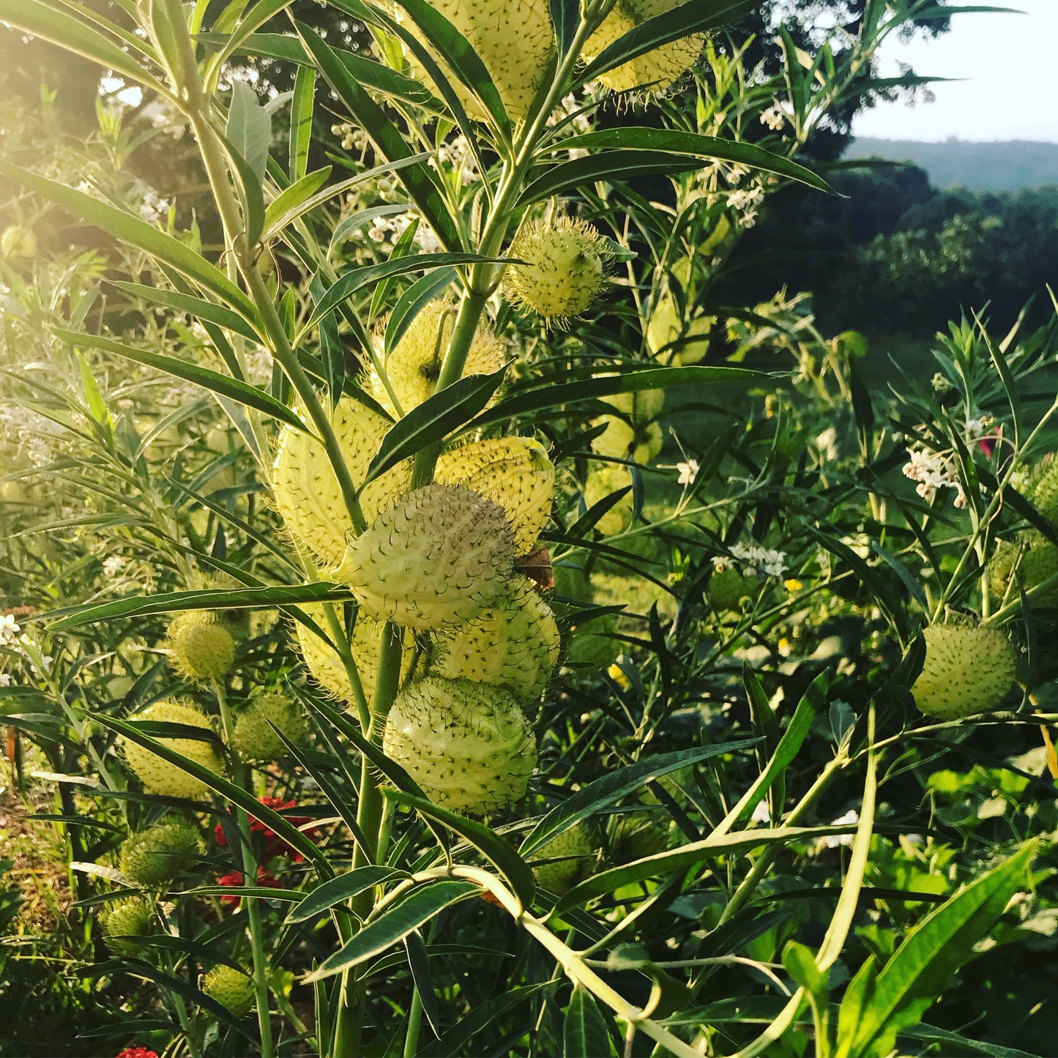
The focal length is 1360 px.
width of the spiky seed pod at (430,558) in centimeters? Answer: 5.2cm
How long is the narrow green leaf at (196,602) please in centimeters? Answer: 11.1cm
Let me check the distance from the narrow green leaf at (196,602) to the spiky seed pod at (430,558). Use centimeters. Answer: 8.6cm
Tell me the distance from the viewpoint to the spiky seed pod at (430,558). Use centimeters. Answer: 50.5cm
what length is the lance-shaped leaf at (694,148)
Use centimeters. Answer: 10.7cm
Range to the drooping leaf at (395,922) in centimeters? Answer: 45.9cm
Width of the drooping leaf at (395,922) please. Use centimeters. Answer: 1.2cm
